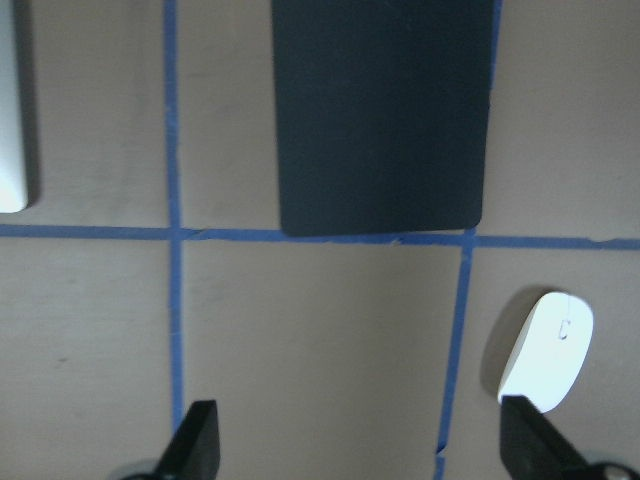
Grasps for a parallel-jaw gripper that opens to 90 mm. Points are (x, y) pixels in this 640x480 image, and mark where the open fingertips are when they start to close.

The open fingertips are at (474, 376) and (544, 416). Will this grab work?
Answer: No

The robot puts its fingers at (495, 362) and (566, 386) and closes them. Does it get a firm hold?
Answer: Yes

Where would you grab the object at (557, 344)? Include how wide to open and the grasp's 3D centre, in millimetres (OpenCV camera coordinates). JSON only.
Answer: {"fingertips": [[492, 342], [578, 382]], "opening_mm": 88, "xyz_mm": [175, 105, 383]}

